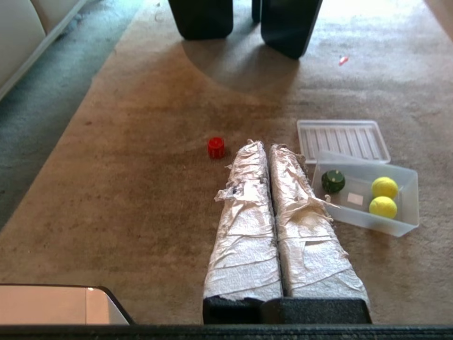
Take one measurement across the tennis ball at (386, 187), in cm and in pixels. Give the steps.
Physical size ≈ 6.5 cm
Opposite edges: (372, 186), (397, 188)
Apparent size = √((397 − 372)² + (188 − 186)²) = 25 px
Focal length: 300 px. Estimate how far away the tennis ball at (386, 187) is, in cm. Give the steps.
Distance from the camera = focal length × physical size / apparent size = 300 × 6.5 / 25 = 78.0 cm
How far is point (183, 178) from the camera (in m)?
0.89
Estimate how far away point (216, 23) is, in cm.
131.7
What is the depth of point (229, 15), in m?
1.29
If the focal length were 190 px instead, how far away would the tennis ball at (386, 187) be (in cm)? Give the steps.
Distance from the camera = focal length × physical size / apparent size = 190 × 6.5 / 25 = 49.4 cm
